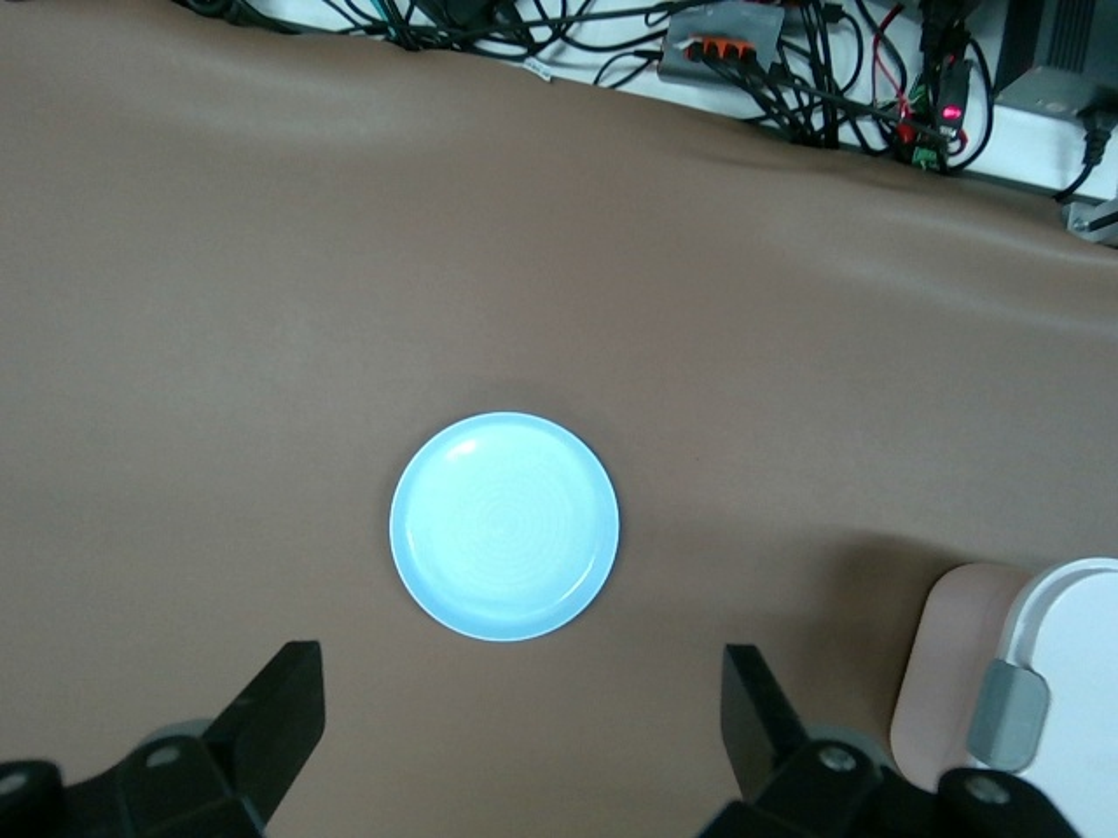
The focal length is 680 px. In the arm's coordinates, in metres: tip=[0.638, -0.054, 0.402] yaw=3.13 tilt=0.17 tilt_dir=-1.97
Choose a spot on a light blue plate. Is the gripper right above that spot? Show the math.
Light blue plate: pixel (502, 528)
Spot straight below the gripper: (522, 537)
Offset right in the image: about -0.016 m
Offset up in the image: about 0.008 m
Image right, in the arm's axes = (cos(yaw), sin(yaw)) = (cos(3.13), sin(3.13)) = (-1.000, 0.012)
Image up, in the arm's axes = (-sin(yaw), cos(yaw)) = (-0.012, -1.000)
Move = offset right * image right + offset up * image up = -0.016 * (-1.000, 0.012) + 0.008 * (-0.012, -1.000) = (0.016, -0.008) m
Target = tip + move = (0.638, -0.054) + (0.016, -0.008) = (0.654, -0.062) m
Length of the move = sqrt(0.016^2 + (-0.008)^2) = 0.018 m
Lined up (within 0.02 m)? 0.018 < 0.02, so yes
